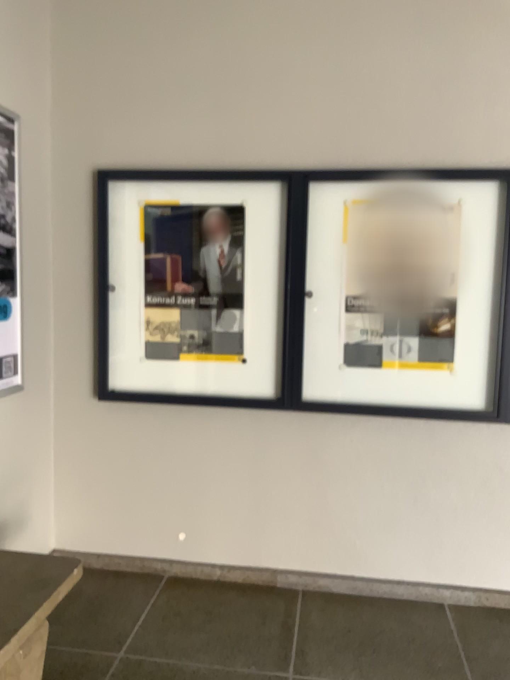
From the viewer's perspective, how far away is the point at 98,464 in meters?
2.94

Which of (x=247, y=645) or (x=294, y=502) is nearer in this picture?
(x=247, y=645)

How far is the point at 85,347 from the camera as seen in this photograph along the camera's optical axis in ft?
9.50

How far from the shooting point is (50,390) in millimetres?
2920

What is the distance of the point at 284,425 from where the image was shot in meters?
2.80

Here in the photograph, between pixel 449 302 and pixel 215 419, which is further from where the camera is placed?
pixel 215 419

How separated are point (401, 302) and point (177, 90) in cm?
145

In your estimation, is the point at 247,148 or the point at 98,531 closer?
the point at 247,148

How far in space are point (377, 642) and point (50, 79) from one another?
2955mm

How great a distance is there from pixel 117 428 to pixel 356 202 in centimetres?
161

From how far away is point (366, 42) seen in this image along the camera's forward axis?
258 centimetres

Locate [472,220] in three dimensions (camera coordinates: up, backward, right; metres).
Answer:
(0.53, -2.57, 0.97)

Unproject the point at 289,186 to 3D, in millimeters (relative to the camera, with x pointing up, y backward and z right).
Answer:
(697, -2639, 153)

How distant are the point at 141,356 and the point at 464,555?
5.99 feet

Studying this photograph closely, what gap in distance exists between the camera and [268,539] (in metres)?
2.86

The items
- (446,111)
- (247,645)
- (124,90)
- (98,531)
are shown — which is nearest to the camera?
(247,645)

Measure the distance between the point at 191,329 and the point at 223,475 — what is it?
2.43ft

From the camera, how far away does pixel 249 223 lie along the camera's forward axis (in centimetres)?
273

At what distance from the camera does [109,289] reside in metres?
2.81

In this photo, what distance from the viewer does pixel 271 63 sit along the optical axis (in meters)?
2.64

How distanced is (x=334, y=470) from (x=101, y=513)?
1221mm

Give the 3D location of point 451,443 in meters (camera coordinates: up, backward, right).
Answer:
(-0.49, -2.69, 0.91)

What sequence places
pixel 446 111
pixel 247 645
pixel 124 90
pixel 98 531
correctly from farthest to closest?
1. pixel 98 531
2. pixel 124 90
3. pixel 446 111
4. pixel 247 645
